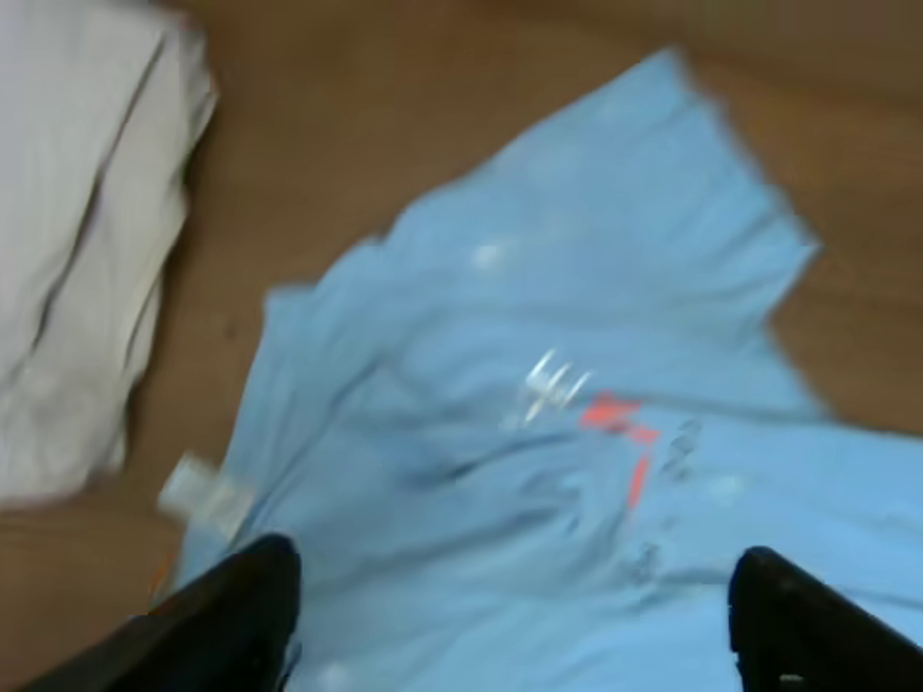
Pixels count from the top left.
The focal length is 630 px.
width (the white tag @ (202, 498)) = 3.0 cm
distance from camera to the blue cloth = 41.0 cm
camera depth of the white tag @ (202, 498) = 34.8 cm
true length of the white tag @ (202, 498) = 4.9 cm
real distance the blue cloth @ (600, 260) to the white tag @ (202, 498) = 27.8 cm
